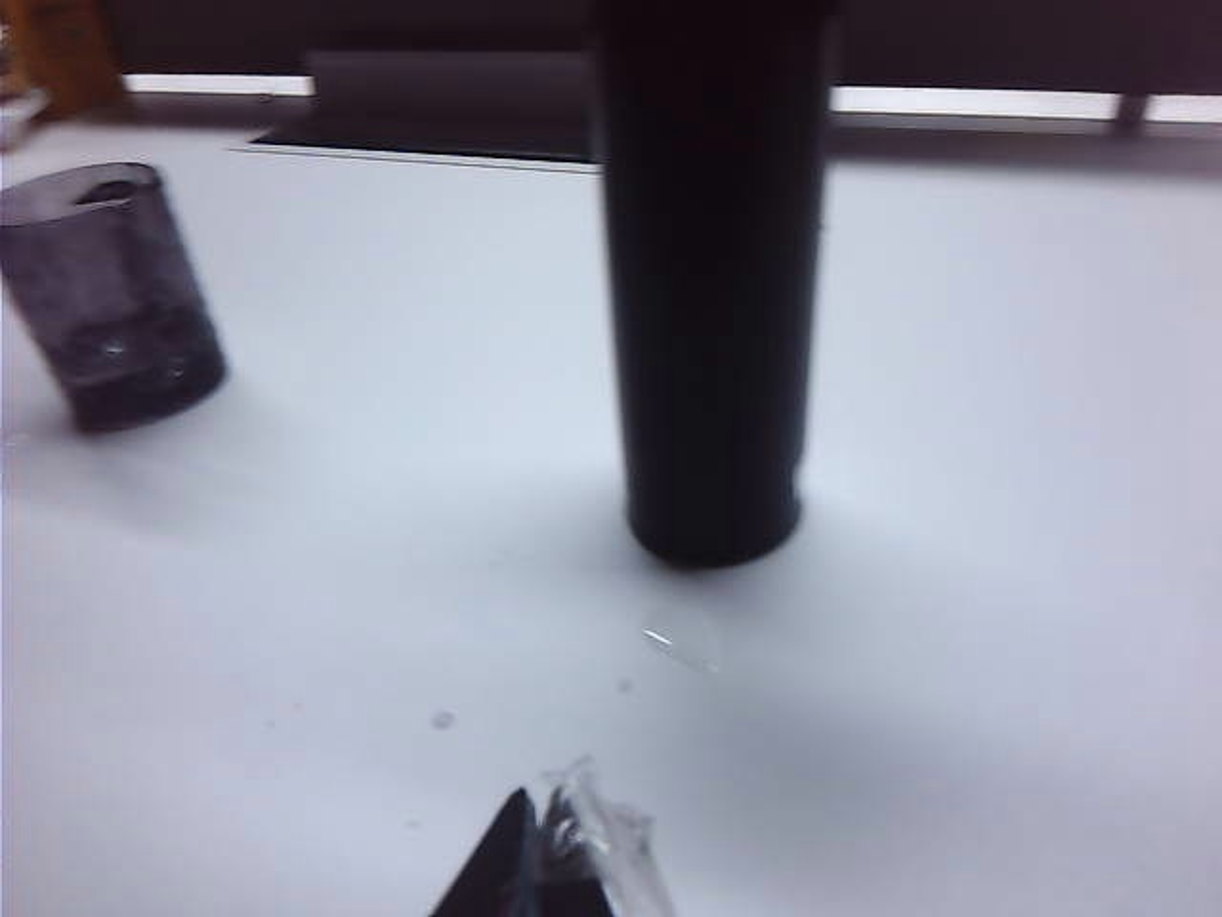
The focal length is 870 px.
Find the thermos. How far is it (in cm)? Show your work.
Pixel: (711, 287)
Opposite edges: (611, 284), (816, 284)
Apparent size = 816 − 611 = 205 px
Real size ≈ 5.8 cm
Distance = focal length × real size / apparent size = 870 × 5.8 / 205 = 24.6 cm
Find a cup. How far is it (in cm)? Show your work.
Pixel: (115, 295)
Opposite edges: (60, 171), (151, 421)
Apparent size = √((151 − 60)² + (421 − 171)²) = 266 px
Real size ≈ 12.2 cm
Distance = focal length × real size / apparent size = 870 × 12.2 / 266 = 39.9 cm
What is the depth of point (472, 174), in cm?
64.5
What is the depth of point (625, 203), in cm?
23.2
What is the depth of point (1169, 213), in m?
0.490
